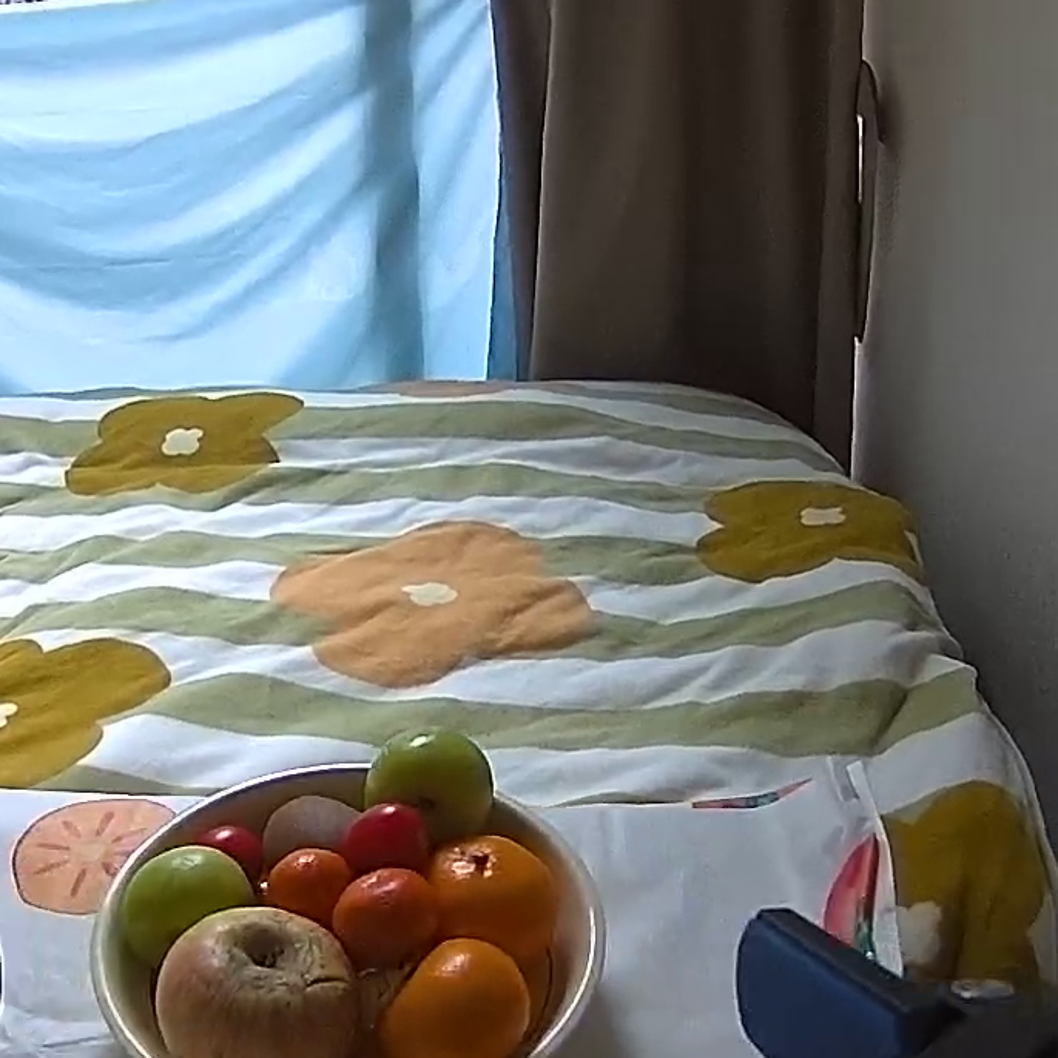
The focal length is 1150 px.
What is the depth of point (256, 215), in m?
1.66
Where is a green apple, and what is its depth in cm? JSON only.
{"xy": [434, 773], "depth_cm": 46.3}
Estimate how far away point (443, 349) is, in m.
1.76
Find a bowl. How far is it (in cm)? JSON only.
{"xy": [125, 989], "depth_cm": 42.2}
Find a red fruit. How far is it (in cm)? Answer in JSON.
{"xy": [390, 836], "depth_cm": 43.8}
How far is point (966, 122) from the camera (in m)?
1.07
